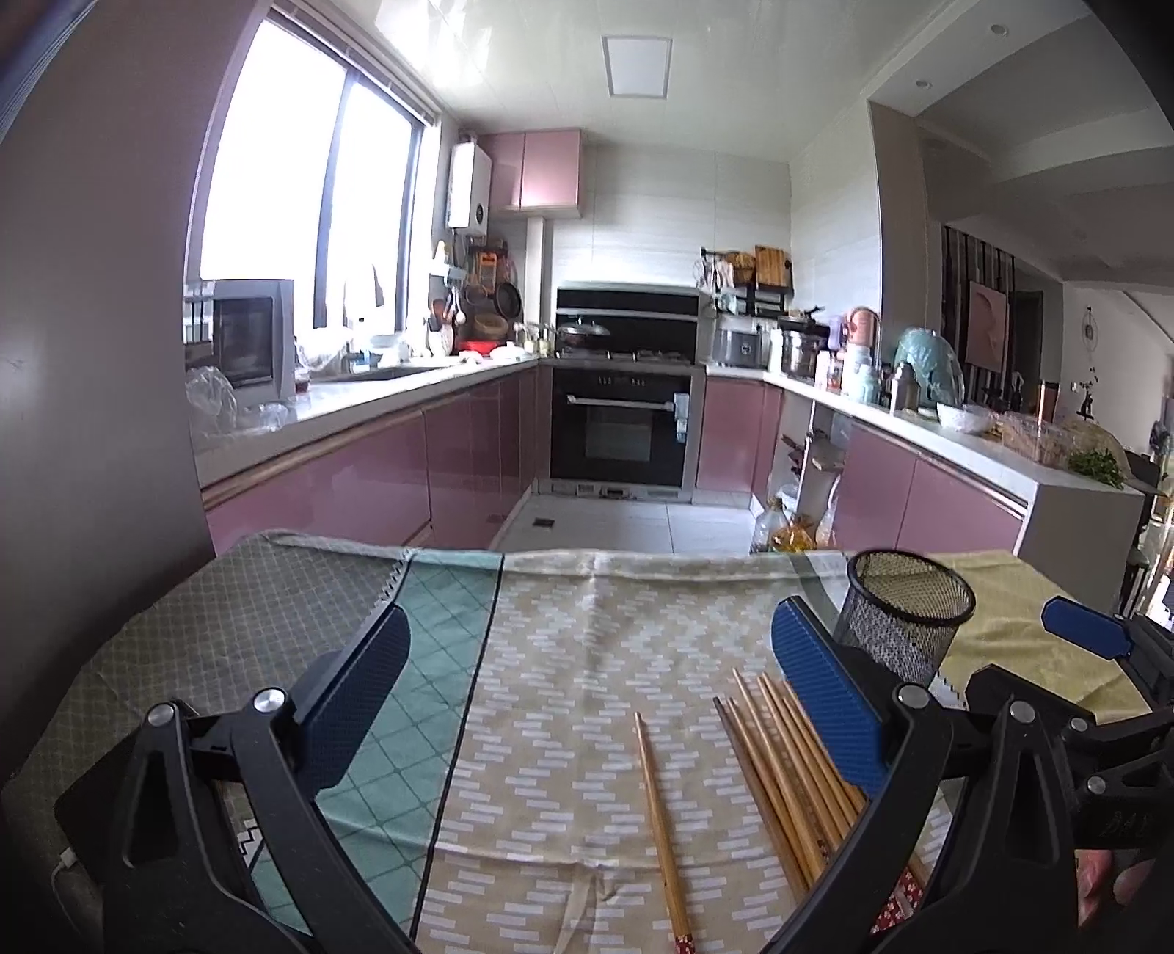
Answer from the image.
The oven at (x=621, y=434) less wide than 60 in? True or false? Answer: true
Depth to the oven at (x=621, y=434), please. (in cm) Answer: ~248.3 cm
